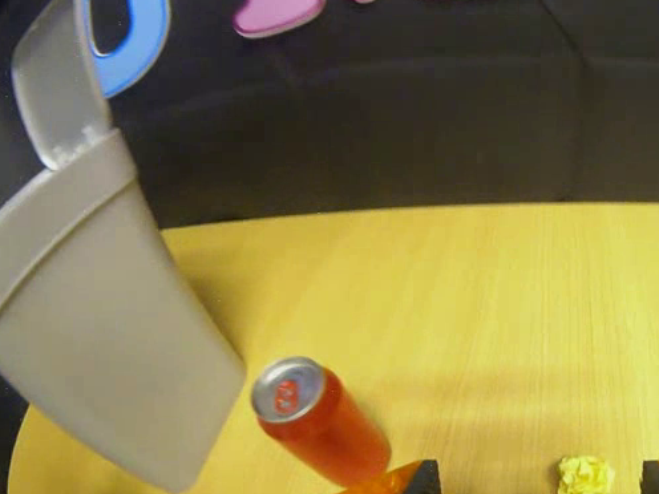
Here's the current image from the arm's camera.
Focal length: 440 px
what is the distance from camera to point (x=431, y=308) minus the distance to point (x=469, y=454)
Report lengths in cm. Just the number. -> 15.5
Checking: how far is point (x=591, y=283) from my camera right now, in cm? Just the number. -> 37.7
Need the farther of point (x=629, y=472) and point (x=498, y=352) from the camera. -> point (x=498, y=352)
please estimate depth for point (x=482, y=363)
Report lengths in cm. Just the number. -> 34.1
What's the range from the camera to point (x=270, y=466), in cm? Just the number. -> 32.8
Straight-line distance, point (x=591, y=283) to point (x=629, y=472), in cm? Just the number. -> 23.8
Point (x=498, y=352) is how far from point (x=431, y=308), in cm? Just the number. -> 9.8
